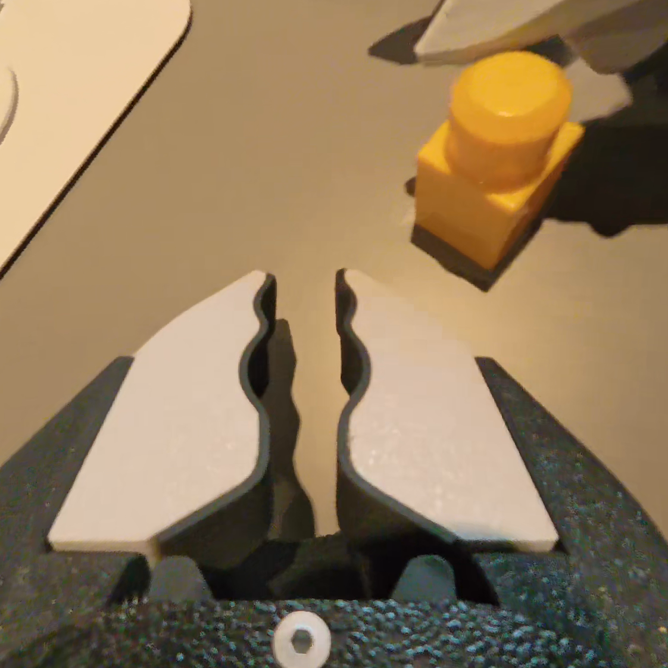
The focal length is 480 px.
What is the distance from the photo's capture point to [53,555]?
61 mm

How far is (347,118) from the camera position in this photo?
0.185m

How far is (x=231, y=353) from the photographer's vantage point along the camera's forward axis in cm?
10.0

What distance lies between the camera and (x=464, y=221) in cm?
14.5

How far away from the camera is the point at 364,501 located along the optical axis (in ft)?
0.257

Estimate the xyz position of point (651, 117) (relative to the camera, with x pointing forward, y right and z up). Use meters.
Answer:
(0.169, 0.108, 0.075)

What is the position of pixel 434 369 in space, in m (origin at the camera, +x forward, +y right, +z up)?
(0.098, 0.020, -0.007)

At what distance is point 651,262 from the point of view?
6.09 inches

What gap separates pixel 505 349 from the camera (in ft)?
0.501

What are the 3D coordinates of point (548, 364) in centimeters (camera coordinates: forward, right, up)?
(15.0, 6.5, -0.9)

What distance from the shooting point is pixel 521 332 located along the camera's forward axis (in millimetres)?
154

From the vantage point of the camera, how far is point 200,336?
10.4cm
